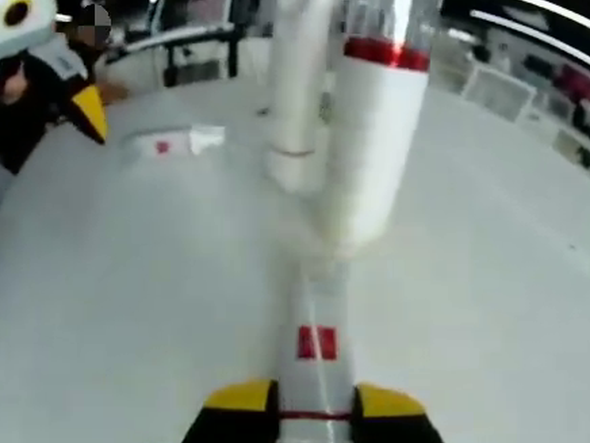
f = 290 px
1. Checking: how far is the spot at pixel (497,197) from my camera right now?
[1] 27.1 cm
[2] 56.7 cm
[1]
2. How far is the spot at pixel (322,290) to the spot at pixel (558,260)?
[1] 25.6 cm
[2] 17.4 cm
[1]
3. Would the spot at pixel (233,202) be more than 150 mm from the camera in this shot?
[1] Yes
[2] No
[1]
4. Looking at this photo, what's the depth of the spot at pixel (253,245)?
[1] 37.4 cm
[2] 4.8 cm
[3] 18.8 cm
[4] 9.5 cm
[3]
